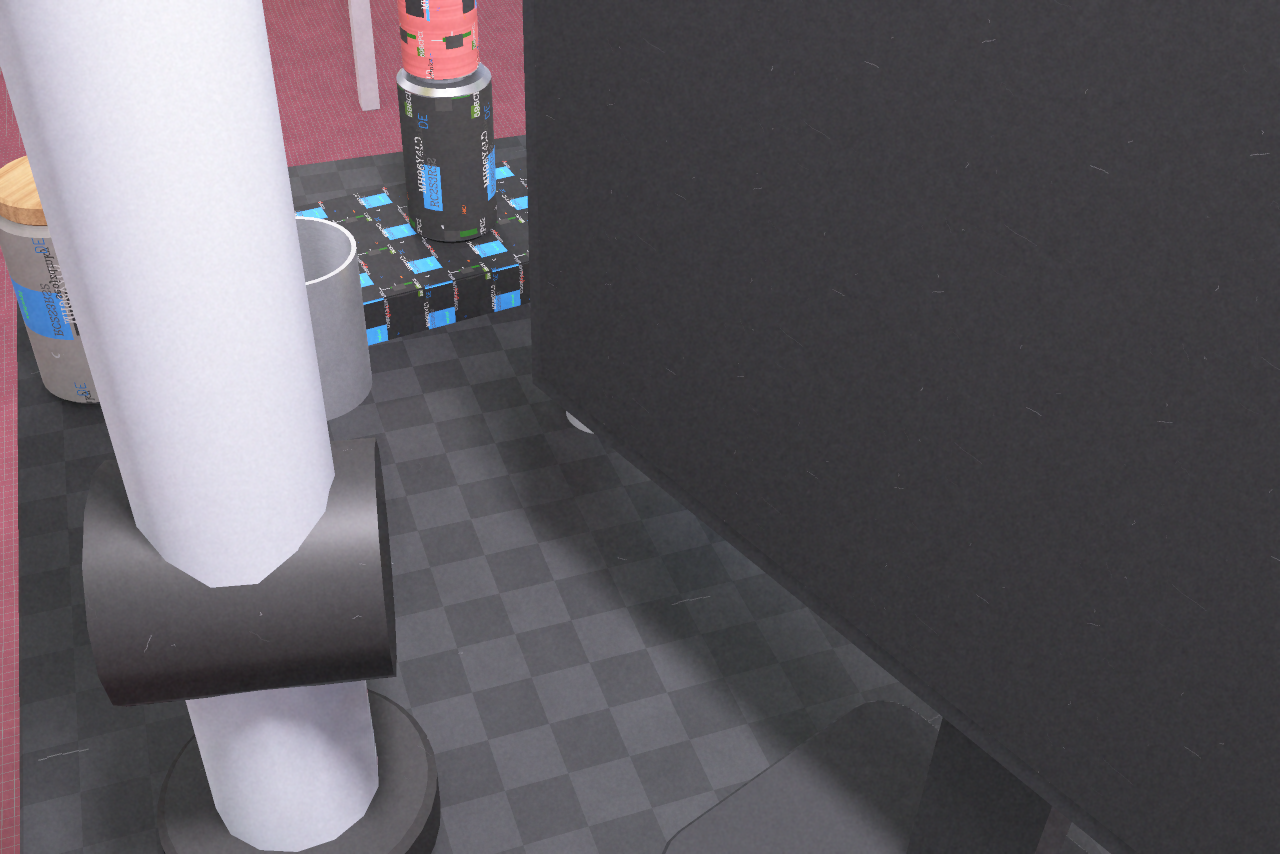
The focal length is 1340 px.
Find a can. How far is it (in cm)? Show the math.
Position in the image: (449, 156)
Edges: (403, 157), (494, 150)
Size in the image = √((494 − 403)² + (157 − 150)²) = 91 px
True size ≈ 6.4 cm
Depth = focal length × true size / size in the image = 1340 × 6.4 / 91 = 94.2 cm
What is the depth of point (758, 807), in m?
0.65
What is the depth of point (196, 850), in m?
0.59
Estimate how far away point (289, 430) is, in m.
0.46
